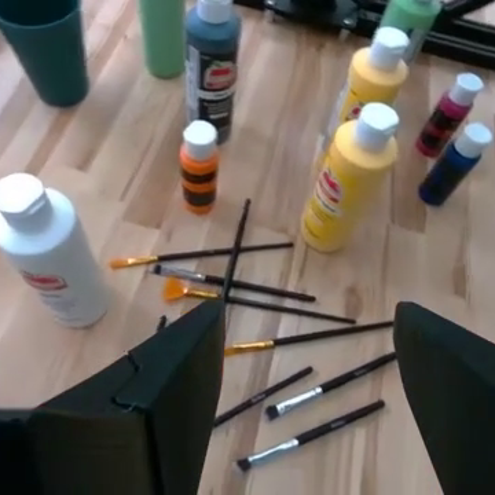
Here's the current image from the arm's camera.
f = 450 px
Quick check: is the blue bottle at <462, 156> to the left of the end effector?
no
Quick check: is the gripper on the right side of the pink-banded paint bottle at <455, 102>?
no
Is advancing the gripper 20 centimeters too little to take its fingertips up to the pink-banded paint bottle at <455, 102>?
yes
